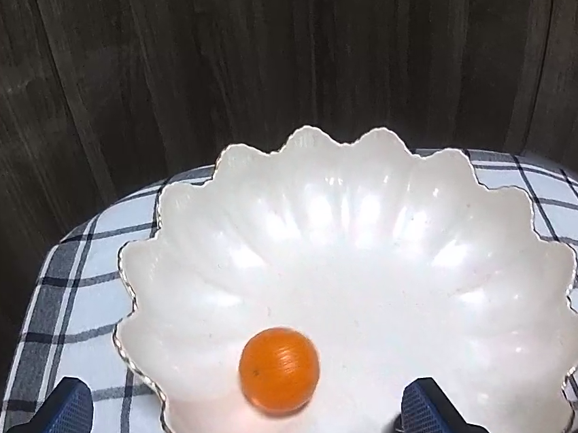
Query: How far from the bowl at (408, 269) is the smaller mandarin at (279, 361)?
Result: ~14.2cm
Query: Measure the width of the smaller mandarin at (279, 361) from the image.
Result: ~4.3cm
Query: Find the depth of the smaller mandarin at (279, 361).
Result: ~21.0cm
